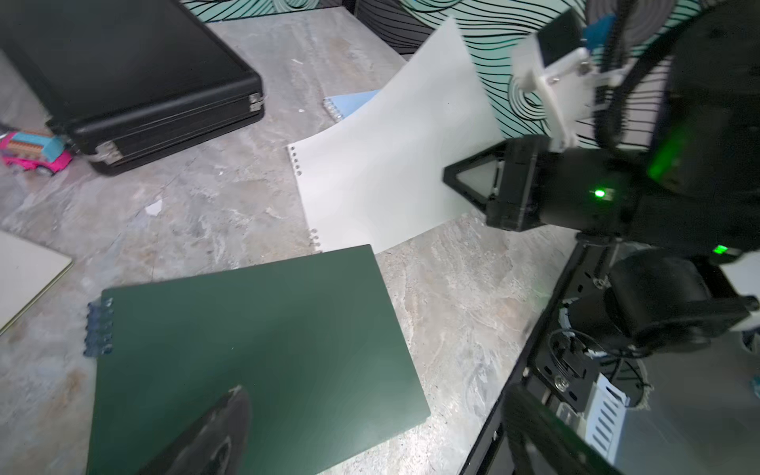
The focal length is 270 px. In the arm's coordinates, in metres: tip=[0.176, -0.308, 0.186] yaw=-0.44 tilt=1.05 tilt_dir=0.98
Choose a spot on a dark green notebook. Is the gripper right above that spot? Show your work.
Dark green notebook: at (289, 329)
Where the gripper would land: (325, 412)
Error right in the image: about -0.042 m
Error up in the image: about 0.066 m
Image right, in the arm's axes = (cos(yaw), sin(yaw)) = (cos(-0.44), sin(-0.44)) = (0.905, -0.426)
Image up, in the arm's axes = (-sin(yaw), cos(yaw)) = (0.426, 0.905)
Move = error right * image right + error up * image up = -0.042 * (0.905, -0.426) + 0.066 * (0.426, 0.905) = (-0.010, 0.078) m
Goal = tip + move = (0.176, -0.308) + (-0.010, 0.078) = (0.166, -0.230) m
Distance to move = sqrt((-0.010)^2 + 0.078^2) = 0.079 m
Lined up (within 0.02 m)? 0.079 >= 0.02, so no
